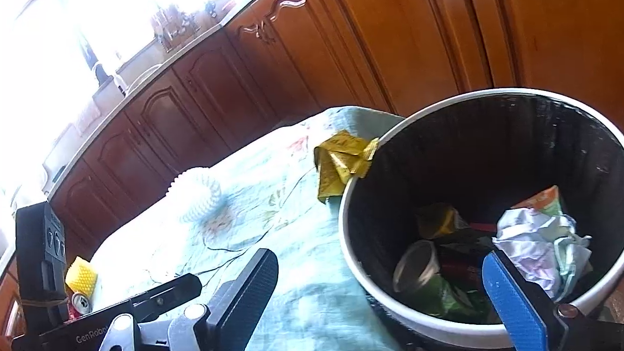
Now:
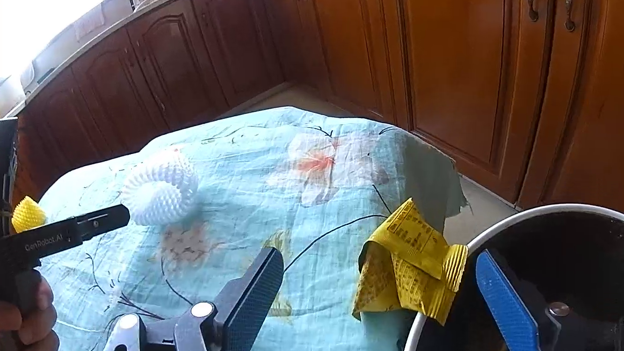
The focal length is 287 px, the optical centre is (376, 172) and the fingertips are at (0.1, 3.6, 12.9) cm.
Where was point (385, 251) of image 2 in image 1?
[327, 154]
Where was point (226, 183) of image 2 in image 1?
[240, 178]
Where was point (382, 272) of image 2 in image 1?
[329, 168]
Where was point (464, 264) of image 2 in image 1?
[376, 147]
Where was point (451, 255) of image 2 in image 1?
[368, 145]
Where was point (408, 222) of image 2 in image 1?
[339, 136]
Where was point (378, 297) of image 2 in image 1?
[332, 184]
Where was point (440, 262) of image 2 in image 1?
[360, 150]
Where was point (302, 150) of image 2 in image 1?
[287, 139]
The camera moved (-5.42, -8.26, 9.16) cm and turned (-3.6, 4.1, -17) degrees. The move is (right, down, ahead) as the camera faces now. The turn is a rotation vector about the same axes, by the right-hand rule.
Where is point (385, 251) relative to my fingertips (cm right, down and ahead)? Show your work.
In image 1: (327, 154)
Lens distortion: small
With the camera's turn undone = (327, 154) rotated by (3.6, -4.1, 17) degrees = (316, 119)
Disparity in y = 119 - 251 = -132 px
Pixels from centre = 119 - 172 = -53 px
Depth = (focal length · move down - pixels from centre · move ahead) / disparity = (287 · (-8.26) - (-53) · 9.16) / (-132) = (-2370.62 - (-485.48)) / (-132) = -1885.14 / (-132) = 14.3 cm
Right of the camera = (x - centre x) · depth / focal length = (385 - 376) · 14.3 / 287 = 0.4 cm
Down from the camera = (y - centre y) · depth / focal length = (251 - 172) · 14.3 / 287 = 3.9 cm
Offset = (right, down, depth) - fingertips = (0.4, 3.9, 14.3) - (0.1, 3.6, 12.9) = (0.3, 0.3, 1.4) cm
Is that point where the fingertips would close? maybe
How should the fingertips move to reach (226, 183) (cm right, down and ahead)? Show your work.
In image 1: (240, 178)
Lens distortion: too large to triangulate
Depth ≈ 25.3 cm
Right of the camera ≈ -14.7 cm
Down from the camera ≈ 1.1 cm
Offset = (right, down, depth) - fingertips = (-14.7, 1.1, 25.3) - (0.1, 3.6, 12.9) = (-14.8, -2.5, 12.4) cm
Is that point where the fingertips would close? no
